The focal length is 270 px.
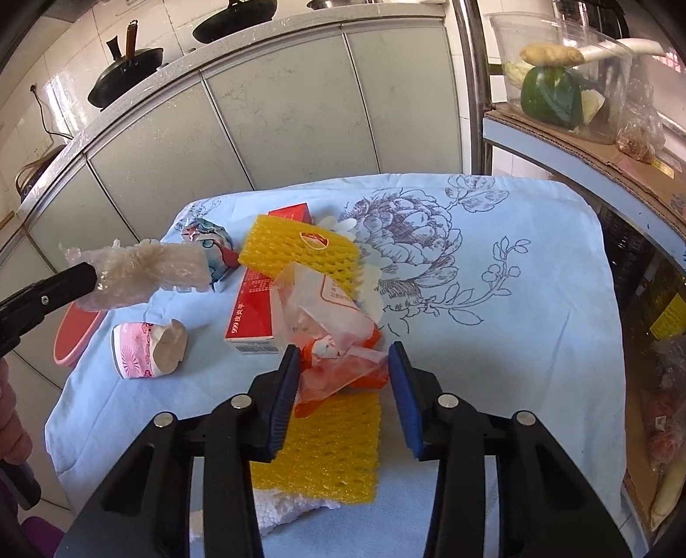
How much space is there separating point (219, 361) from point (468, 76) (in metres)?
0.472

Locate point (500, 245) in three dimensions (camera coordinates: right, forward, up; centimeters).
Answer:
(11.7, 17.6, 2.5)

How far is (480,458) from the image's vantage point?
0.051 metres

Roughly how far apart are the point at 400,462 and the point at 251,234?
166 millimetres

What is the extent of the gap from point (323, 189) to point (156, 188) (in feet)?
2.021

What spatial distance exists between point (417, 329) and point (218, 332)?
0.495 feet

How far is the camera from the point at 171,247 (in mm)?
147

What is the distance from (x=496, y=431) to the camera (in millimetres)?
64

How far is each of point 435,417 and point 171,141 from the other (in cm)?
78.2

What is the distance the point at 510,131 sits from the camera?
28.1cm

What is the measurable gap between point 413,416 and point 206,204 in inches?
15.08

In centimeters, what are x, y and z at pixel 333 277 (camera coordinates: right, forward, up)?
(-0.6, 17.2, 0.1)

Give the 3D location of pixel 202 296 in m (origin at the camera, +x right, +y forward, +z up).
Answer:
(-0.133, 0.231, -0.016)

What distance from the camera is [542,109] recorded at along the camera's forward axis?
0.224 m

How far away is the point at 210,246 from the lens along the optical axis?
0.213 meters

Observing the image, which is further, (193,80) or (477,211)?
(193,80)

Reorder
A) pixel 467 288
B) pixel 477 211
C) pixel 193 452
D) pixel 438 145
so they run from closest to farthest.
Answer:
pixel 193 452 < pixel 467 288 < pixel 477 211 < pixel 438 145

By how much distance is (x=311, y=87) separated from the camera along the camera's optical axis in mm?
599

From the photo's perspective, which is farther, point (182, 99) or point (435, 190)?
point (182, 99)

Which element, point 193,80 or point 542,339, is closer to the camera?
point 542,339

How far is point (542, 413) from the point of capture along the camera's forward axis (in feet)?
0.324

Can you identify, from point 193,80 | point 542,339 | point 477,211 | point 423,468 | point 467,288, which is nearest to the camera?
point 423,468

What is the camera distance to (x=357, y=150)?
30.41 inches
